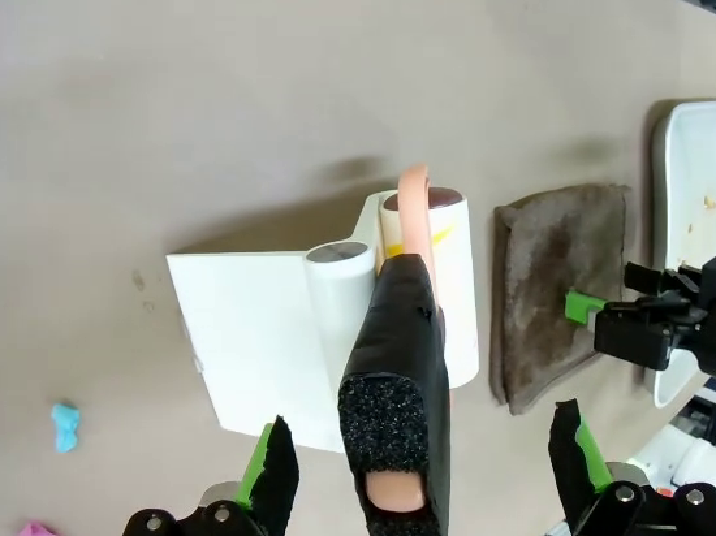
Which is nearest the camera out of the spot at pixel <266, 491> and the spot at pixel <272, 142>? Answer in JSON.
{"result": "spot at pixel <266, 491>"}
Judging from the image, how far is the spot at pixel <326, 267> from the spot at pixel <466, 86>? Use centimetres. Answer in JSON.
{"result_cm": 18.3}
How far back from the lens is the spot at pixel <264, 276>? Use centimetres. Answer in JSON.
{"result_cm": 19.5}
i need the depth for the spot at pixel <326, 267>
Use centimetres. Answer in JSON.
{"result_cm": 16.1}
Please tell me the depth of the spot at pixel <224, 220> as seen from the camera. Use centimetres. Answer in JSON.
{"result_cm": 23.0}
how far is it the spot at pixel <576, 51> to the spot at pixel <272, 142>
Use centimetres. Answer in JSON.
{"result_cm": 25.6}
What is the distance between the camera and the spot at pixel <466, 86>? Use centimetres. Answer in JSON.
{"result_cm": 27.9}
